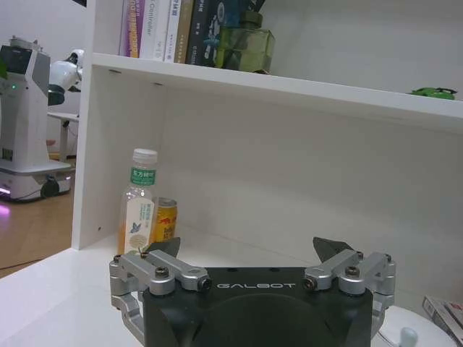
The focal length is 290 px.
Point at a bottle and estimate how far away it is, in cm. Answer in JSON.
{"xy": [139, 200], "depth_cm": 47.6}
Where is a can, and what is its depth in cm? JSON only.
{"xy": [163, 233], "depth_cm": 57.1}
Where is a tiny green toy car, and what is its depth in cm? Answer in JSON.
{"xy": [436, 92], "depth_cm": 37.2}
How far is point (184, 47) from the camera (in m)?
0.460
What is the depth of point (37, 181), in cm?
249.7
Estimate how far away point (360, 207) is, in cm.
58.8
